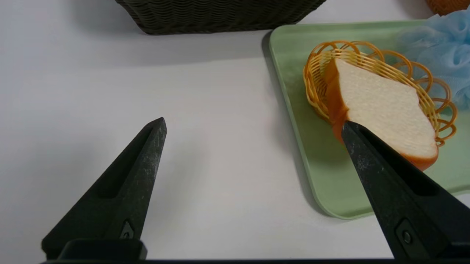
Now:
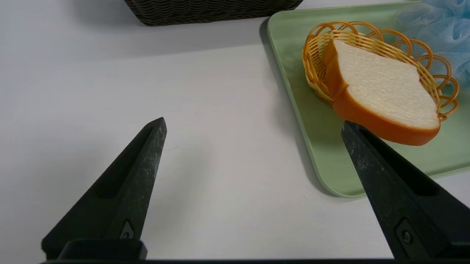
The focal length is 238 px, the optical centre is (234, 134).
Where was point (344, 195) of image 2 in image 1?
[339, 216]
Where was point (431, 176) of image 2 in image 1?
hidden
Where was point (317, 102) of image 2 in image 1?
[316, 119]
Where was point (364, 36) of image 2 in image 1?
[366, 56]
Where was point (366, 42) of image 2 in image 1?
[367, 62]
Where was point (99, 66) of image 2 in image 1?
[98, 75]
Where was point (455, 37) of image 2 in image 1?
[455, 62]
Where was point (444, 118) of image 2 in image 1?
[442, 143]
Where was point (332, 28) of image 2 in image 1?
[335, 47]
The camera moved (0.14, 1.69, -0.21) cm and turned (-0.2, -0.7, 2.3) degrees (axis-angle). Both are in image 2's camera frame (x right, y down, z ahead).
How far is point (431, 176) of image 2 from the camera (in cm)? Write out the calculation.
Match in image 1: hidden, so can't triangulate
Depth by eye ≈ 27.7 cm
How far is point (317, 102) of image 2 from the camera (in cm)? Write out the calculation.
Match in image 1: (316, 119)
Lens distortion: small
With the camera's turn undone = (316, 119) rotated by (0.2, 0.7, -2.3) degrees = (319, 115)
Parallax in y = 115 - 102 = 13 px
Pixels from centre = 115 - 134 = -19 px
Depth = (focal length · move down - pixels from centre · move ahead) / parallax = (238 · 1.69 - (-19) · (-0.21)) / 13 = (402.22 - 3.99) / 13 = 398.23 / 13 = 30.6 cm
